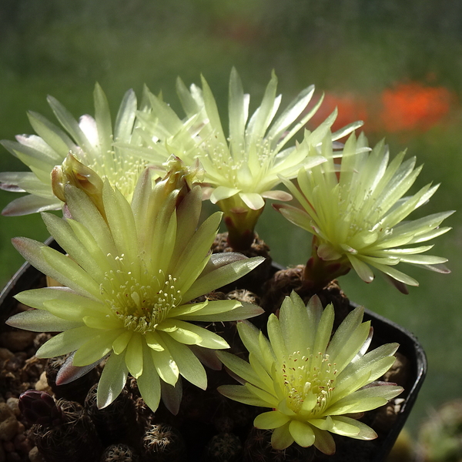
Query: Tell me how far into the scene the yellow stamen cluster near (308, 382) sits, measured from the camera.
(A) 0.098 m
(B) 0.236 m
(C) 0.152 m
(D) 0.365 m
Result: (C)
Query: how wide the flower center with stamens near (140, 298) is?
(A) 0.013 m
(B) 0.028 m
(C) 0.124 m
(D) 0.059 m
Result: (A)
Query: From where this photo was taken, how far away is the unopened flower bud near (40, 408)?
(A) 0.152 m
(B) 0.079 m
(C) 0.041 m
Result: (A)
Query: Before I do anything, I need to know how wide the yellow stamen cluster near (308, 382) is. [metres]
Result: 0.011 m.
